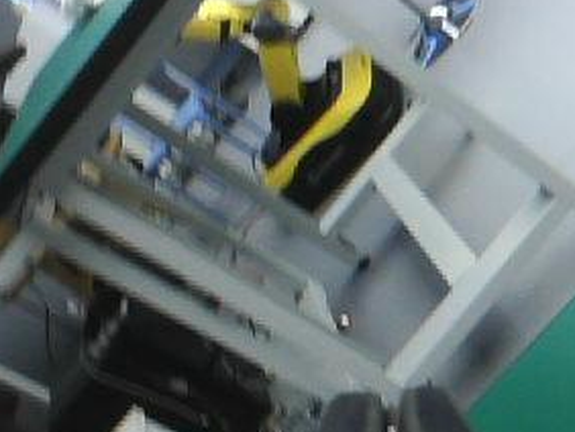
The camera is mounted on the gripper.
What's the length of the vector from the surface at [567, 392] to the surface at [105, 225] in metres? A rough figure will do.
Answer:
1.4 m
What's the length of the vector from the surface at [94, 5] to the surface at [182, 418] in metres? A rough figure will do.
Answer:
1.0 m
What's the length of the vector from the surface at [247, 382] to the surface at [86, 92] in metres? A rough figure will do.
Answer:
1.0 m
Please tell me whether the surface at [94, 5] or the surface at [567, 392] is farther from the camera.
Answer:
the surface at [94, 5]
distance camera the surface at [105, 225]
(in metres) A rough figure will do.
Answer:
1.8 m
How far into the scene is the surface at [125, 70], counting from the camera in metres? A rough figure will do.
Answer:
1.8 m
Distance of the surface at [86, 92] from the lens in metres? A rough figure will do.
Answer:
1.8 m
